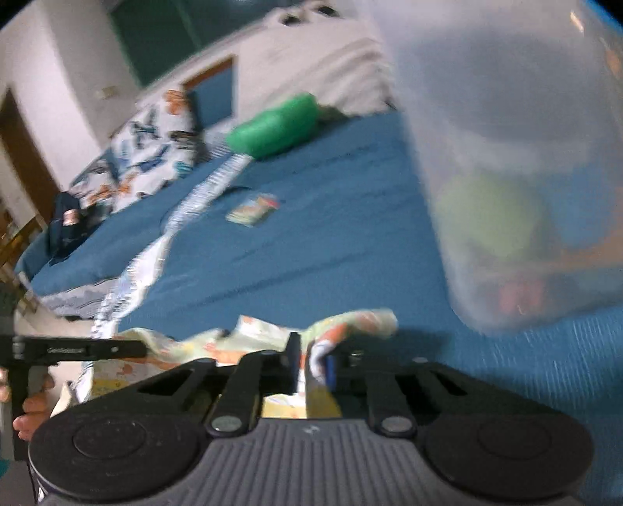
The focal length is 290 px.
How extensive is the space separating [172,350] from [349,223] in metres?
0.222

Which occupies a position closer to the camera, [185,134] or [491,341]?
[491,341]

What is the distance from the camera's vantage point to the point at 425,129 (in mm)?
122

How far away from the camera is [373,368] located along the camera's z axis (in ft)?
0.285

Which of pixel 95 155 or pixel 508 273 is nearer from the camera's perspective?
pixel 508 273

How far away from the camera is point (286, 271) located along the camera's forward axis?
0.279 m

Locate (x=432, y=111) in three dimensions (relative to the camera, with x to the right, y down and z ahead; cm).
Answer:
(5.4, -7.1, 10.7)

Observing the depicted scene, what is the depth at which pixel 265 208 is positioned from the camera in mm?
406

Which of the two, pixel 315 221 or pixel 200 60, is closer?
pixel 315 221

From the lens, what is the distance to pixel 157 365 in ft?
0.812

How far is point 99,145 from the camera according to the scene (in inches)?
57.95

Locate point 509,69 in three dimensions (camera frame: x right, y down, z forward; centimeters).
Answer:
(7.2, -7.2, 6.6)

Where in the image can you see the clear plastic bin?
[525,155]

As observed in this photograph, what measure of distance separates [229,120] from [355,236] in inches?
44.09

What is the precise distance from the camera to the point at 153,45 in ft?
4.997

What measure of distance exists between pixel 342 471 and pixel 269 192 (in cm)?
44.3

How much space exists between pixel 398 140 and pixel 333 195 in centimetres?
19.4

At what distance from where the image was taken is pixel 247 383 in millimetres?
75
